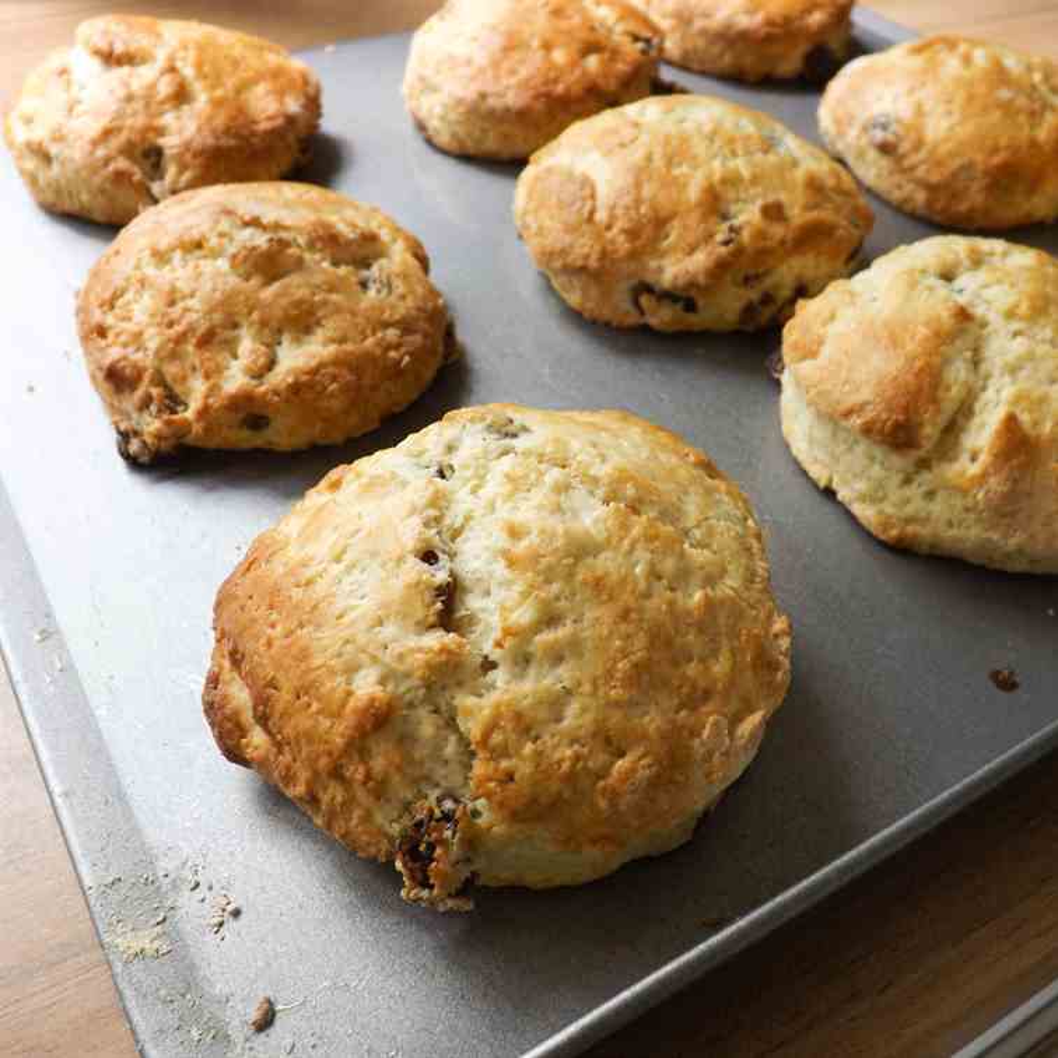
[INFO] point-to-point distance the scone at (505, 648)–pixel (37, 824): 0.08 meters
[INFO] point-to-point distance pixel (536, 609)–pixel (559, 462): 0.03 meters
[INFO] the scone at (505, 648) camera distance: 0.23 meters
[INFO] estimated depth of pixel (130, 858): 0.24 meters
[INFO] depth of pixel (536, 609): 0.23 meters
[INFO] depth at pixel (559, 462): 0.25 meters
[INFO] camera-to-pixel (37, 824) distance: 0.25 meters
